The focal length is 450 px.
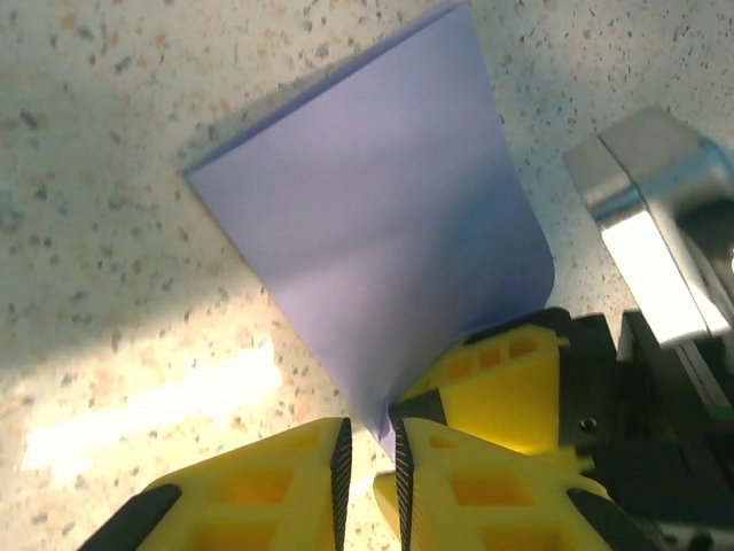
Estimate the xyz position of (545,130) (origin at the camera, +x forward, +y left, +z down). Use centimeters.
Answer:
(16.9, -6.8, -5.5)

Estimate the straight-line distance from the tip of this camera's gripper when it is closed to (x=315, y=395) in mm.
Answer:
55

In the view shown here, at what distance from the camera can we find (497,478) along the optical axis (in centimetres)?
7.0

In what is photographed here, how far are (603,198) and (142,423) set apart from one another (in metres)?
0.123

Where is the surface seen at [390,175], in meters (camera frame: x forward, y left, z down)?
(0.138, -0.007, -0.031)

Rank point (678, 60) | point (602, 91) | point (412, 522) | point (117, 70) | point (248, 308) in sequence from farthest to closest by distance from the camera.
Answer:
point (678, 60)
point (602, 91)
point (248, 308)
point (117, 70)
point (412, 522)

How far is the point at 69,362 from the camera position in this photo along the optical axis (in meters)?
0.106

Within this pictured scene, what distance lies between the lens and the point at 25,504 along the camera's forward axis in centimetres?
10.9

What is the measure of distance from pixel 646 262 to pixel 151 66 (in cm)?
11.1

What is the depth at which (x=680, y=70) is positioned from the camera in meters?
0.205

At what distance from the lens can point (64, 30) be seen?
0.090 m

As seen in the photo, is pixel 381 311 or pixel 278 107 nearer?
pixel 278 107

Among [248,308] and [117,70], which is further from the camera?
[248,308]

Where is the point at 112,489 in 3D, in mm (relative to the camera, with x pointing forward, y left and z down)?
(119, 68, 58)

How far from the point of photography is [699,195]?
74 millimetres

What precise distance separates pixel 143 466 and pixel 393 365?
0.272 feet

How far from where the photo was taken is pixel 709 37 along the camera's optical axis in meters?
0.210

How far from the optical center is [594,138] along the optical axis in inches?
4.11

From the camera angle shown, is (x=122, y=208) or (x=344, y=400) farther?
(x=344, y=400)

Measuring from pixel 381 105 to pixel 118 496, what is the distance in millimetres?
132

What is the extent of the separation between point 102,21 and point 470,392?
0.140m

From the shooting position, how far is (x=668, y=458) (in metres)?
0.098

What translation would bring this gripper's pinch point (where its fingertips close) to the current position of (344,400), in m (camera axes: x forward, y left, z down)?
(0.059, 0.009, 0.008)

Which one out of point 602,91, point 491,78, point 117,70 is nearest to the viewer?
point 117,70

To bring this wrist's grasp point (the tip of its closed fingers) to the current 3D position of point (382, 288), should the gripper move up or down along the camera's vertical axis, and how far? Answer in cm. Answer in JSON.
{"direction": "up", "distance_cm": 3.0}

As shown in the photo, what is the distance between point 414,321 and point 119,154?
0.339 ft

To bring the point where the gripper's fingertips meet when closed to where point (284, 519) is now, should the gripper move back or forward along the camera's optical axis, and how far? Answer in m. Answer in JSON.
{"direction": "back", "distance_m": 0.037}
